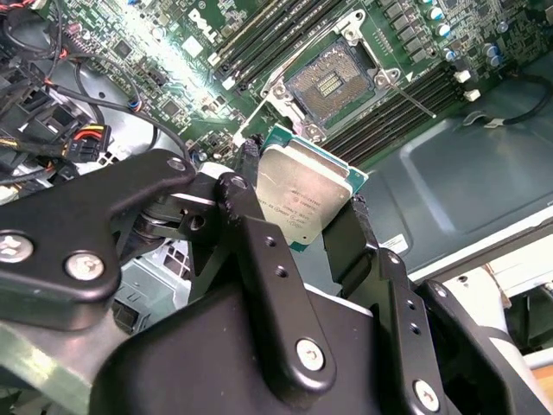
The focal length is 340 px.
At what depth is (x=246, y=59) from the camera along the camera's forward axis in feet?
0.91

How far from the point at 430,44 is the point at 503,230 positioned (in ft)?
0.54

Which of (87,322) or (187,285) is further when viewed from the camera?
(187,285)

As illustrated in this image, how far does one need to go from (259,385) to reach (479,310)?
0.40 m

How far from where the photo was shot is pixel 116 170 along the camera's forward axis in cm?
8.9

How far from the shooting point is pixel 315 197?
14.7 cm

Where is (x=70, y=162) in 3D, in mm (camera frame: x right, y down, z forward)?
(-151, -32, 250)

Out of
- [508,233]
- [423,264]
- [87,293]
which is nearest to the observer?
[87,293]

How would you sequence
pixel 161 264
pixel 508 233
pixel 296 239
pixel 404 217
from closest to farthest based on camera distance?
pixel 296 239, pixel 508 233, pixel 404 217, pixel 161 264

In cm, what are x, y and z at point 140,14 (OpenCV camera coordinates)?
(-10.5, -14.8, 26.2)

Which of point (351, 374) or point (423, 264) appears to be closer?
point (351, 374)

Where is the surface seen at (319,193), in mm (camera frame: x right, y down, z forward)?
(19, -5, 145)

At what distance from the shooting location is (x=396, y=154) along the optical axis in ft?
1.06

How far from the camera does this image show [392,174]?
0.31 metres

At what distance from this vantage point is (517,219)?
19.3 cm

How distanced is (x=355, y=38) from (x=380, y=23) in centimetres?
2.2

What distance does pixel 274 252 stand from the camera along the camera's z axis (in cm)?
8.4

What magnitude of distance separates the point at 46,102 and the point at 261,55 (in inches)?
6.52

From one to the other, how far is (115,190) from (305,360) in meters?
0.06

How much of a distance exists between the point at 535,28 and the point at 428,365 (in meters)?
0.30

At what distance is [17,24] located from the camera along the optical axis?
263 millimetres

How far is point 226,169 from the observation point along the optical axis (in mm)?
129

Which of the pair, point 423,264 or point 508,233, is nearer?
point 508,233
